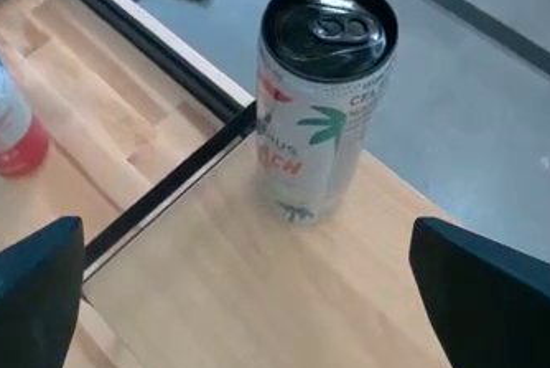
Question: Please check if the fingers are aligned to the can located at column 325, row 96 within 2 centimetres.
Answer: nope

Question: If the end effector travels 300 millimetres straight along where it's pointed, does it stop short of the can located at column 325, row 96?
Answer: nope

